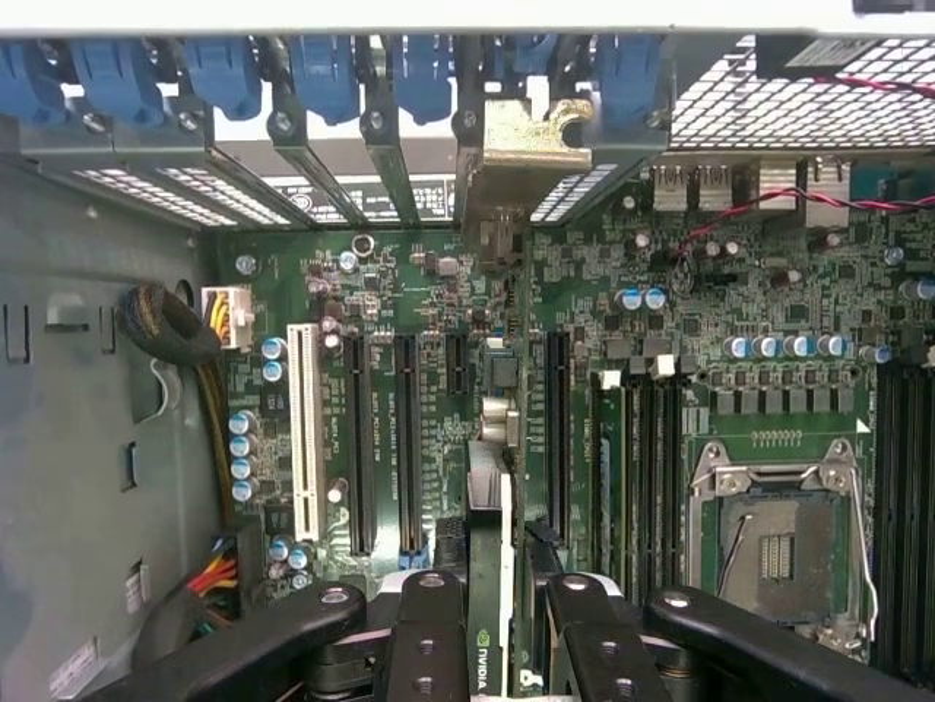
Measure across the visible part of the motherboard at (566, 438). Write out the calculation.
Physical size: about 27.1 cm
Edges: (237, 471), (880, 407)
Size in pixels = sqrt((880 - 237)^2 + (471 - 407)^2) = 646 px
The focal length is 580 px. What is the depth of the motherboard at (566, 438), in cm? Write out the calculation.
Distance from the camera = focal length * physical size / size in pixels = 580 * 27.1 / 646 = 24.3 cm
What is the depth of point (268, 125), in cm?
12.5
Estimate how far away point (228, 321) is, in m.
0.211
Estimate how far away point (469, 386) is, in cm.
23.8
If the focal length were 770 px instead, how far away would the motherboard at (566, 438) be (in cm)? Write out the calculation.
Distance from the camera = focal length * physical size / size in pixels = 770 * 27.1 / 646 = 32.3 cm
